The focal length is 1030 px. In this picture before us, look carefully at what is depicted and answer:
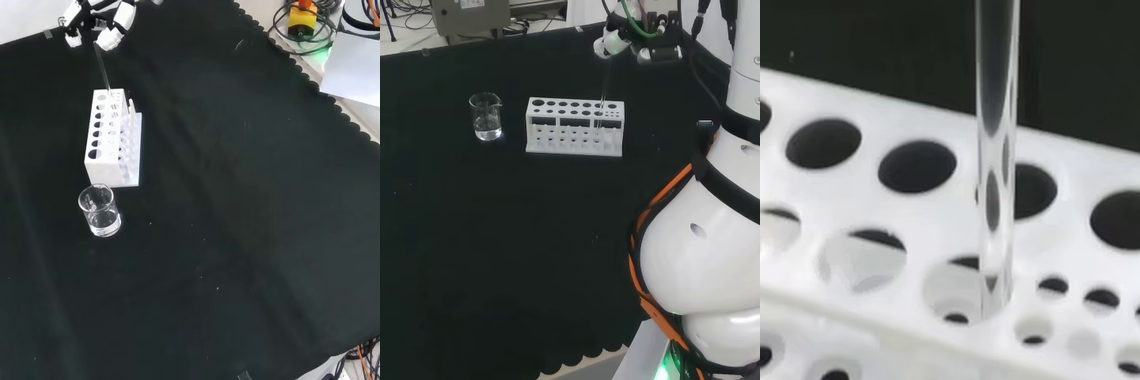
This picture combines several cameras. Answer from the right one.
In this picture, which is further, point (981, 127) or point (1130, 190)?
point (1130, 190)

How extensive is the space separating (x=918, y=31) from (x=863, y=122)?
0.16 metres

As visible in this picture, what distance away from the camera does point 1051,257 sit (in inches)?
9.91

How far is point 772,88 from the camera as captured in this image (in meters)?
0.30

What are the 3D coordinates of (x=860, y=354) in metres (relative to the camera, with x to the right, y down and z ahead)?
(-0.029, 0.054, 0.339)

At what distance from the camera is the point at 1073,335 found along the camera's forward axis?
0.24m

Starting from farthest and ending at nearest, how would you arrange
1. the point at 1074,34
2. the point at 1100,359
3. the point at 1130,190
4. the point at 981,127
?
the point at 1074,34 > the point at 1130,190 > the point at 1100,359 > the point at 981,127

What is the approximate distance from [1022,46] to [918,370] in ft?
0.65

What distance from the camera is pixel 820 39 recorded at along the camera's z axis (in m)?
0.44

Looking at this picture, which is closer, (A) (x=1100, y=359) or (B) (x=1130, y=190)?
(A) (x=1100, y=359)

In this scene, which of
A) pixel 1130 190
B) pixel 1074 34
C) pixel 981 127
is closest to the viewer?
pixel 981 127

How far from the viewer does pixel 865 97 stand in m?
0.29

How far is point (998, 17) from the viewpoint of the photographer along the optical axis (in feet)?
0.59

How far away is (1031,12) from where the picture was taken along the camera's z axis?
1.443 feet

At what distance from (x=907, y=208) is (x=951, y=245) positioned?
1.7 centimetres

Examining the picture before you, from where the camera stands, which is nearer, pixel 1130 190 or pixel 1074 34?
pixel 1130 190

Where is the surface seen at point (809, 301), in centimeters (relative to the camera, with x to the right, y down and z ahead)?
(-3.4, 2.7, 25.2)

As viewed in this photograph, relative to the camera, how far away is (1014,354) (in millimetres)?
235

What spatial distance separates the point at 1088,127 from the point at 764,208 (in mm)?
160

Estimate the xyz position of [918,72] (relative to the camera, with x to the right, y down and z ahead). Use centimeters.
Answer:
(-1.3, -4.8, 42.4)

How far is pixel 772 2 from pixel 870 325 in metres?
0.25

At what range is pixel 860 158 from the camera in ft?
0.92
